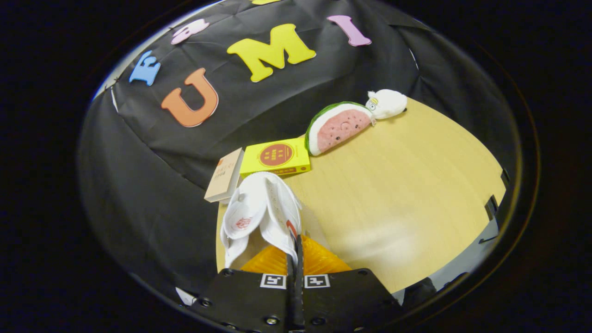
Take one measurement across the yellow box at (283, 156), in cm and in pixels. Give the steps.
Actual span ≈ 25.2 cm
Edge pixels: (241, 163), (308, 153)
Span in the image = √((308 − 241)² + (163 − 153)²) = 68 px
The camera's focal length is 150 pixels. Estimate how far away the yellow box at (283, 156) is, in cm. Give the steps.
Distance from the camera = focal length × actual span ÷ span in the image = 150 × 25.2 ÷ 68 = 55.6 cm
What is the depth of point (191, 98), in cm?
49.8
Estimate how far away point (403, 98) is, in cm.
43.2
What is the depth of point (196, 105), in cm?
53.0
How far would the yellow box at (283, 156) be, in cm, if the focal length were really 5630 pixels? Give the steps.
Distance from the camera = focal length × actual span ÷ span in the image = 5630 × 25.2 ÷ 68 = 2086.4 cm
